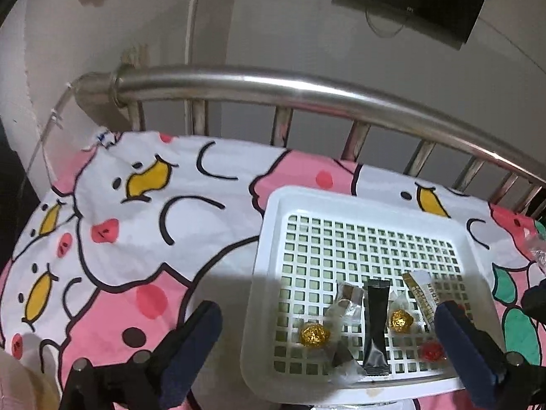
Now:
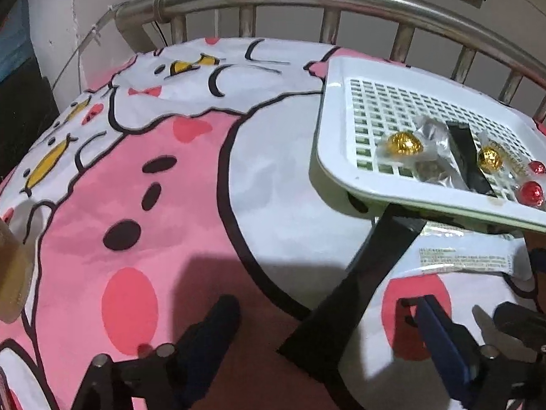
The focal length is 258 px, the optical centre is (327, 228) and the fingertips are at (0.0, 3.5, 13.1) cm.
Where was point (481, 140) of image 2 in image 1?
[403, 288]
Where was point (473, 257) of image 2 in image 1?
out of view
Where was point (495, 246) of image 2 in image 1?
out of view
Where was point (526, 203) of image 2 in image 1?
[424, 362]
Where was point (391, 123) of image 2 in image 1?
[314, 288]
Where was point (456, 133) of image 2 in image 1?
[372, 294]
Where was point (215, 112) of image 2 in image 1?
[167, 272]
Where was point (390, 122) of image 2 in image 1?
[313, 286]
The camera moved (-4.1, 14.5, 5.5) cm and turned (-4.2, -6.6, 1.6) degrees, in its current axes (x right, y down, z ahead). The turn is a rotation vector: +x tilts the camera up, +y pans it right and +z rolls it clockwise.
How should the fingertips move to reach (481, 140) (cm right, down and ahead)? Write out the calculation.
In image 1: (403, 288)
Lens distortion: too large to triangulate
Estimated depth ≈ 23.3 cm
Right of the camera ≈ 17.0 cm
Down from the camera ≈ -9.7 cm
From the fingertips = (right, down, depth) − fingertips = (17.0, -9.7, 23.3) − (0.0, 3.5, 13.1) = (17.0, -13.2, 10.2) cm
Would the fingertips close on that exact spot? no
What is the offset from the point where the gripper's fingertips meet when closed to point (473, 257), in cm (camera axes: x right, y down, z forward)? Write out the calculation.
In image 1: out of view, so can't triangulate
Estimated depth ≈ 14.4 cm
Right of the camera ≈ 9.3 cm
Down from the camera ≈ 1.8 cm
From the fingertips = (right, down, depth) − fingertips = (9.3, 1.8, 14.4) − (0.0, 3.5, 13.1) = (9.3, -1.7, 1.3) cm
Would the fingertips close on that exact spot? no
